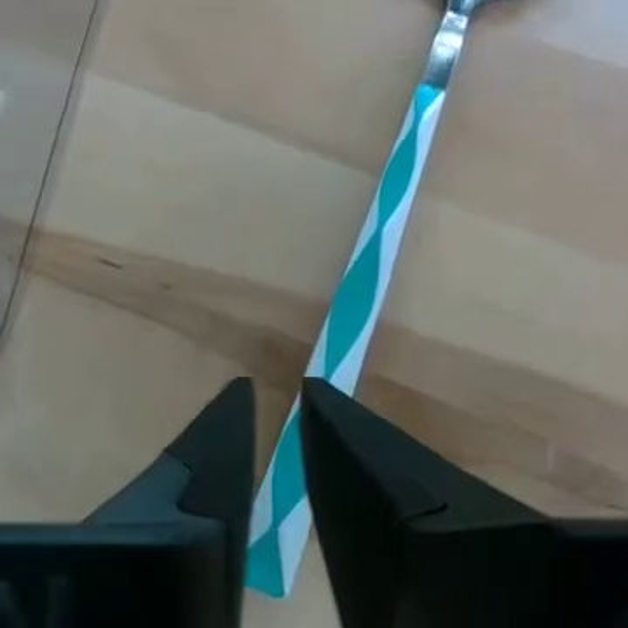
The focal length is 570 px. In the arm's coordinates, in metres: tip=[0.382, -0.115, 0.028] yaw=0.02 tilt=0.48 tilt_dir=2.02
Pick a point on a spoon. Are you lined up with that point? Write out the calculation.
Spoon: pixel (377, 245)
Where the gripper would land: (303, 393)
Gap right in the picture ≈ 0.018 m
Gap up in the picture ≈ 0.036 m
Picture right, in the arm's axes = (cos(yaw), sin(yaw)) = (cos(0.02), sin(0.02)) = (1.000, 0.020)
Picture up, in the arm's axes = (-sin(yaw), cos(yaw)) = (-0.020, 1.000)
Move = gap right × picture right + gap up × picture up = 0.018 × (1.000, 0.020) + 0.036 × (-0.020, 1.000) = (0.017, 0.036) m
Target = tip + move = (0.382, -0.115) + (0.017, 0.036) = (0.399, -0.079) m
Length of the move = √(0.017² + 0.036²) = 0.040 m
Lined up (within 0.02 m)? 0.040 ≥ 0.02, so no
